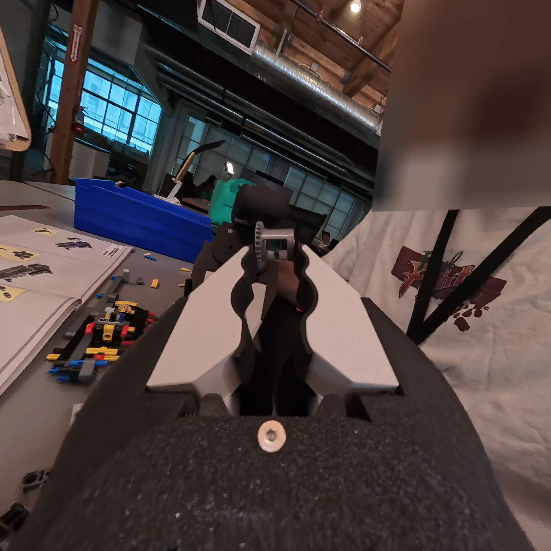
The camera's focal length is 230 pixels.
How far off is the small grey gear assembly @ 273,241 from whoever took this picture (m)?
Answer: The depth is 0.14 meters.
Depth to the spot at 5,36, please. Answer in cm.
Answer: Estimated at 344 centimeters.
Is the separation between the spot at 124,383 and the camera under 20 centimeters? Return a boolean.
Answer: True
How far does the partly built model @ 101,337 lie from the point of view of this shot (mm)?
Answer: 230 millimeters, roughly.
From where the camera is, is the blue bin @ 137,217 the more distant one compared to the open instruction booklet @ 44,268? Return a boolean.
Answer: True
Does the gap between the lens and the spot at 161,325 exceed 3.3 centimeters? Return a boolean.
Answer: True
